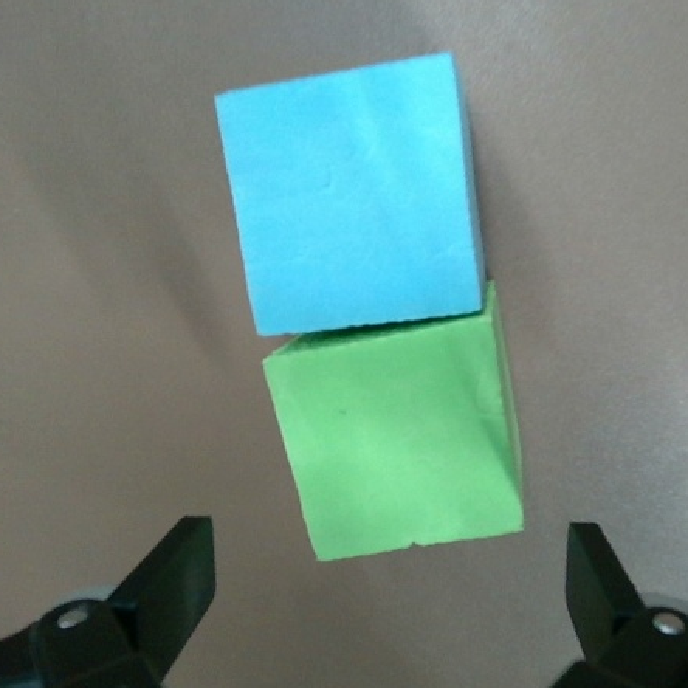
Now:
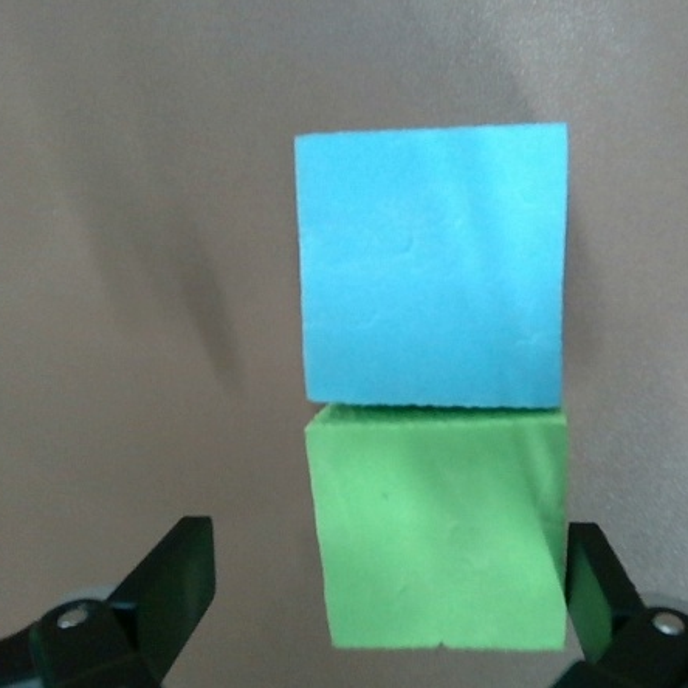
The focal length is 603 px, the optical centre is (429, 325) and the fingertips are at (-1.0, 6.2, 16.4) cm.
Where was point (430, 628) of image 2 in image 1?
[401, 529]
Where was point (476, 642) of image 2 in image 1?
[444, 536]
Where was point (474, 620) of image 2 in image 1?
[439, 516]
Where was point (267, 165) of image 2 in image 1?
[208, 138]
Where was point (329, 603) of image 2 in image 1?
[308, 522]
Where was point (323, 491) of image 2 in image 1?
[287, 417]
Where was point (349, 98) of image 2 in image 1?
[275, 67]
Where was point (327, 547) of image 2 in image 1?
[299, 469]
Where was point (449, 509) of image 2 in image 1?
[400, 417]
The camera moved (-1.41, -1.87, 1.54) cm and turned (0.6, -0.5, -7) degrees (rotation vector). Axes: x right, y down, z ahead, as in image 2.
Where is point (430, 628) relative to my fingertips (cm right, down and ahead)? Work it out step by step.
In image 1: (401, 529)
Lens distortion: small
With the camera's turn undone = (401, 529) rotated by (-0.6, 0.5, 7) degrees = (381, 531)
Shift in y = 531 - 628 = -97 px
Pixels from centre = 531 - 325 = 206 px
Depth = (focal length · move down - pixels from centre · move ahead) / shift = (603 · (-1.87) - 206 · 1.54) / (-97) = (-1127.61 - 317.24) / (-97) = -1444.85 / (-97) = 14.9 cm
Right of the camera = (x - centre x) · depth / focal length = (430 - 429) · 14.9 / 603 = 0.0 cm
Down from the camera = (y - centre y) · depth / focal length = (628 - 325) · 14.9 / 603 = 7.5 cm
Offset = (right, down, depth) - fingertips = (0.0, 7.5, 14.9) - (-1.0, 6.2, 16.4) = (1.0, 1.3, -1.5) cm
Between the fingers? maybe
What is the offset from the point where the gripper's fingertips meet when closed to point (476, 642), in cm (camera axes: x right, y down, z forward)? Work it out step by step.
In image 1: (444, 536)
Lens distortion: small
With the camera's turn undone = (444, 536) rotated by (-0.6, 0.5, 7) degrees = (423, 544)
Shift in y = 544 - 642 = -98 px
Pixels from centre = 544 - 325 = 219 px
Depth = (focal length · move down - pixels from centre · move ahead) / shift = (603 · (-1.87) - 219 · 1.54) / (-98) = (-1127.61 - 337.26) / (-98) = -1464.87 / (-98) = 14.9 cm
Right of the camera = (x - centre x) · depth / focal length = (476 - 429) · 14.9 / 603 = 1.2 cm
Down from the camera = (y - centre y) · depth / focal length = (642 - 325) · 14.9 / 603 = 7.8 cm
Offset = (right, down, depth) - fingertips = (1.2, 7.8, 14.9) - (-1.0, 6.2, 16.4) = (2.2, 1.6, -1.5) cm
Between the fingers? maybe
